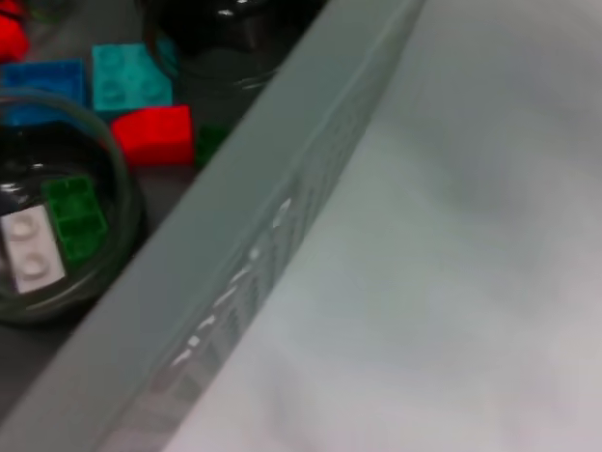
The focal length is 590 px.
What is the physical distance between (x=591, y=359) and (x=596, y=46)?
0.149 meters

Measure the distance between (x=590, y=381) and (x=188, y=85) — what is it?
0.669ft

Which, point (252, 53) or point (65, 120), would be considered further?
point (252, 53)

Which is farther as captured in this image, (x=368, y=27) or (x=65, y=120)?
(x=65, y=120)

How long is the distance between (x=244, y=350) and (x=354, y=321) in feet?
0.144

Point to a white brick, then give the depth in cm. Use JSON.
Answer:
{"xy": [29, 247], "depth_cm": 21.3}

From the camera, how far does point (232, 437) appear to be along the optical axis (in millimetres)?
212

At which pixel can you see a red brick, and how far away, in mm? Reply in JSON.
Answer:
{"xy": [154, 134], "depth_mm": 233}

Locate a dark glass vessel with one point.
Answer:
(228, 27)

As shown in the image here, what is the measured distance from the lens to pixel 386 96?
26.4cm

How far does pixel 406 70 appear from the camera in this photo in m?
0.269

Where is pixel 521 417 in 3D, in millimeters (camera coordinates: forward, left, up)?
(223, -83, -72)

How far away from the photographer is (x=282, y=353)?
0.732 ft

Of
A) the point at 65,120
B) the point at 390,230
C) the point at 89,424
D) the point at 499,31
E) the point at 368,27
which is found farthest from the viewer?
the point at 499,31

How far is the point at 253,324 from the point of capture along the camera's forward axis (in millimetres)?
225

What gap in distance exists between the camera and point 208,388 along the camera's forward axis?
21.6 centimetres

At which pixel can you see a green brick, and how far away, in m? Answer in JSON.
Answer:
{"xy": [75, 219], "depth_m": 0.216}

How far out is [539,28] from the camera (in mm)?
284

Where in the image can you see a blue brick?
(43, 86)

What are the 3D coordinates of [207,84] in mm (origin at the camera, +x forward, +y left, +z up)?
(255, 40, 61)

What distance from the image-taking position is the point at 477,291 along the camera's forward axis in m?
0.238

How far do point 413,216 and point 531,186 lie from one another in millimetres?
54

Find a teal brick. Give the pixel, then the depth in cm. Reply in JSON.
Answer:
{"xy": [131, 80], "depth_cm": 25.1}
